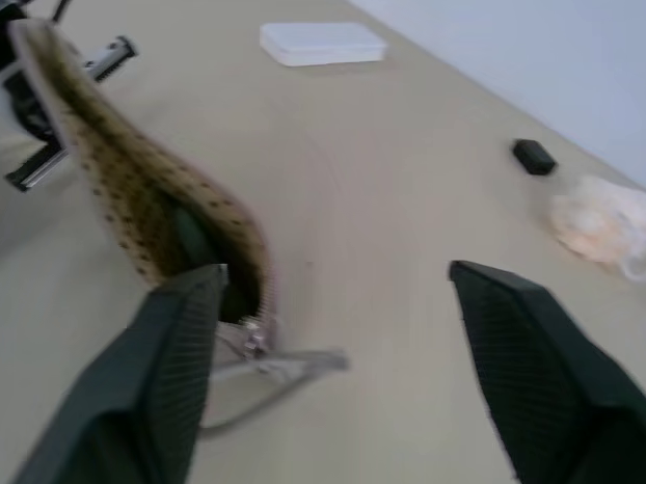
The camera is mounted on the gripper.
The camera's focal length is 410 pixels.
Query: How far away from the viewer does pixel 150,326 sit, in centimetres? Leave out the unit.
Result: 7
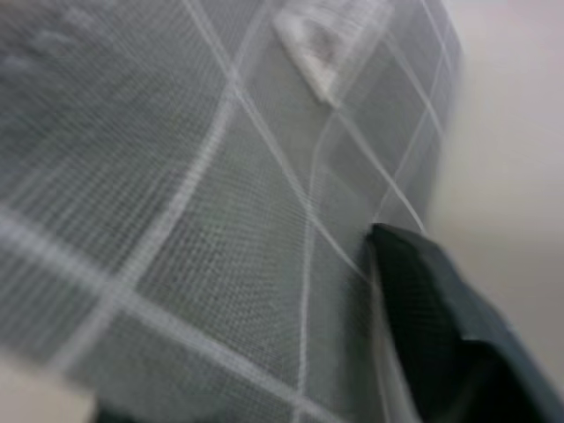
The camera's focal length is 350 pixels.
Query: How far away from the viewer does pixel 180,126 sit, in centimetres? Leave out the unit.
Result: 6
